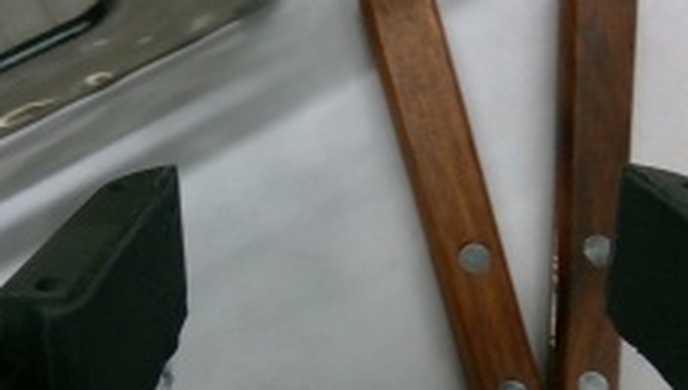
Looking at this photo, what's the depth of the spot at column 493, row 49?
about 147 mm

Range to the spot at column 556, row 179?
about 140 mm

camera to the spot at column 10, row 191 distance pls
about 137 mm

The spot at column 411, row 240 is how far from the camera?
about 141 mm

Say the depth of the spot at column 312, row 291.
about 139 mm

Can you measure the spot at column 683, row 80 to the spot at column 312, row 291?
about 97 mm

